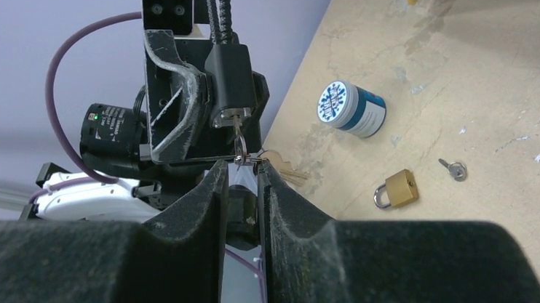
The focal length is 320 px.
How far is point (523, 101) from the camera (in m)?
0.285
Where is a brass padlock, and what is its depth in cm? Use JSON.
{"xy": [402, 190], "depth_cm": 35.9}
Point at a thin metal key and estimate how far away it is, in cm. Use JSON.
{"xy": [457, 170], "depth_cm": 32.1}
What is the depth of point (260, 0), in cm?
65.0
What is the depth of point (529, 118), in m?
0.278
